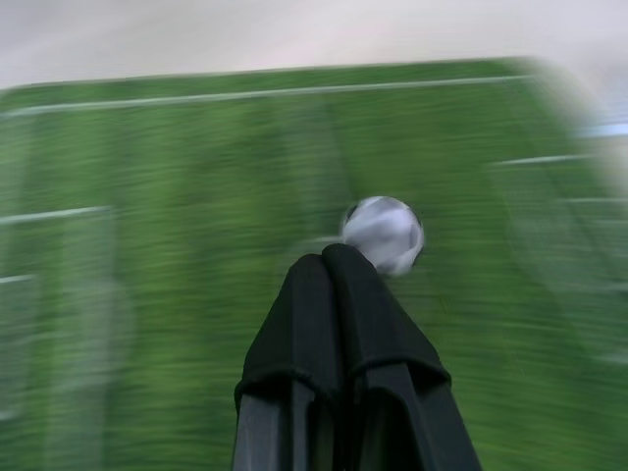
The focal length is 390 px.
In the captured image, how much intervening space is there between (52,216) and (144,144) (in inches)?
1.54

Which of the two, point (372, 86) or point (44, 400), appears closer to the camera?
point (44, 400)

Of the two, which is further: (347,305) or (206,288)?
(206,288)

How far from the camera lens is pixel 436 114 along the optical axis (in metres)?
0.16

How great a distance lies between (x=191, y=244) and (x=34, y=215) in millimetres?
52

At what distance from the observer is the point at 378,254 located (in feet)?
0.38

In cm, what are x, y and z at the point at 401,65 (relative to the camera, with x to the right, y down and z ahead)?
(4.3, -7.8, 17.7)

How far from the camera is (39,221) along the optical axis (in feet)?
0.40

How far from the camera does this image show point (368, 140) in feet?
0.48

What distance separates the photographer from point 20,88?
15.1cm

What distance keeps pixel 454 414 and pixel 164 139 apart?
129mm

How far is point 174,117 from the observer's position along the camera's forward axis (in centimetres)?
14.8

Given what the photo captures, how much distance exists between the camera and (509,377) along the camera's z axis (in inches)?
4.35

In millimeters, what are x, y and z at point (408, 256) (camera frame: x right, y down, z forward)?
(31, 7, 119)

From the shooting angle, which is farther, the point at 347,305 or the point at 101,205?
the point at 101,205

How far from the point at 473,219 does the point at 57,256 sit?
0.441 ft

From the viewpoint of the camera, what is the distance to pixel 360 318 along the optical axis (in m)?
0.07

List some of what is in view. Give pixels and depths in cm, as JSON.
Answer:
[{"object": "ball", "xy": [385, 234], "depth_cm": 11.6}]
